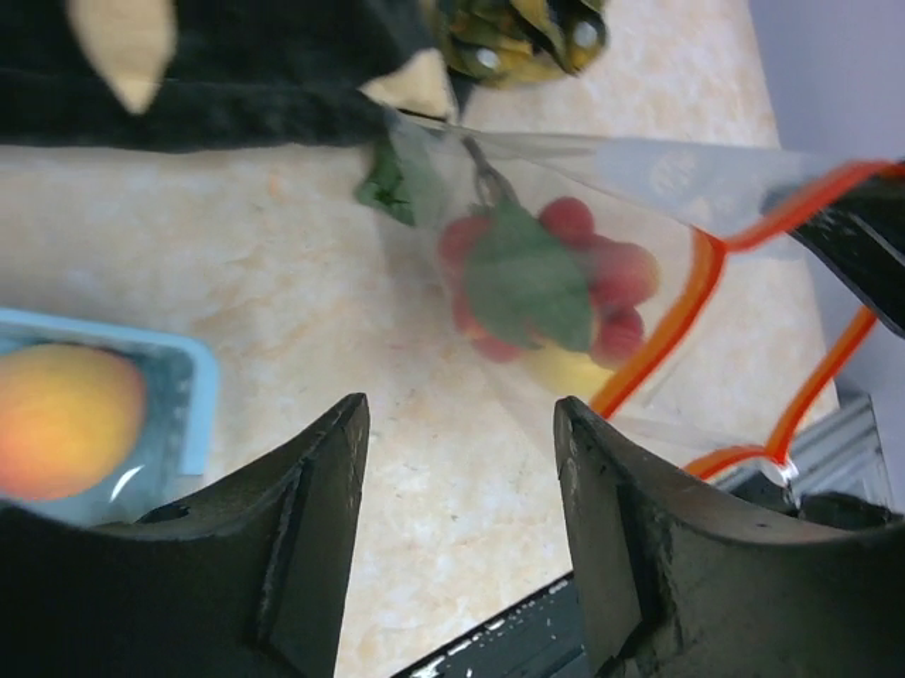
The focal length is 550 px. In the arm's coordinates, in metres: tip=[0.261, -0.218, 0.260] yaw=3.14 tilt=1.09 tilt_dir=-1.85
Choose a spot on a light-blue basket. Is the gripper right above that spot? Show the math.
Light-blue basket: pixel (177, 366)
Going straight down, the gripper lands at: (292, 419)
Offset right in the image ≈ -0.071 m
Offset up in the image ≈ 0.027 m
Image right, in the arm's axes = (cos(yaw), sin(yaw)) = (cos(3.14), sin(3.14)) = (-1.000, 0.002)
Image up, in the arm's axes = (-sin(yaw), cos(yaw)) = (-0.002, -1.000)
Move = offset right * image right + offset up * image up = -0.071 * (-1.000, 0.002) + 0.027 * (-0.002, -1.000) = (0.071, -0.027) m
Target = tip + move = (0.261, -0.218) + (0.071, -0.027) = (0.332, -0.245) m
Length of the move = sqrt(0.071^2 + (-0.027)^2) = 0.076 m
Lined up (within 0.02 m)? 0.076 >= 0.02, so no
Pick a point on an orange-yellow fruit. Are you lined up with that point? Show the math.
Orange-yellow fruit: pixel (71, 399)
Going straight down, the gripper lands at: (292, 419)
Offset right in the image ≈ -0.114 m
Offset up in the image ≈ 0.008 m
Image right, in the arm's axes = (cos(yaw), sin(yaw)) = (cos(3.14), sin(3.14)) = (-1.000, 0.002)
Image up, in the arm's axes = (-sin(yaw), cos(yaw)) = (-0.002, -1.000)
Move = offset right * image right + offset up * image up = -0.114 * (-1.000, 0.002) + 0.008 * (-0.002, -1.000) = (0.114, -0.008) m
Target = tip + move = (0.261, -0.218) + (0.114, -0.008) = (0.375, -0.226) m
Length of the move = sqrt(0.114^2 + (-0.008)^2) = 0.114 m
Lined up (within 0.02 m)? 0.114 >= 0.02, so no
